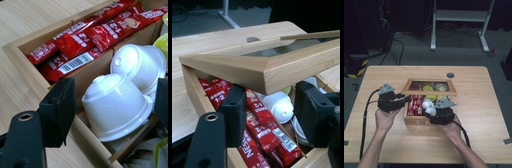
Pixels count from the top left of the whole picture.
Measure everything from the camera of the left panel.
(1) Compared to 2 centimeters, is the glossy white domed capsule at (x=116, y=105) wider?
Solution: yes
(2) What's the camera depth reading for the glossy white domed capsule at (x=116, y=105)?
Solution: That's 8.8 centimeters.
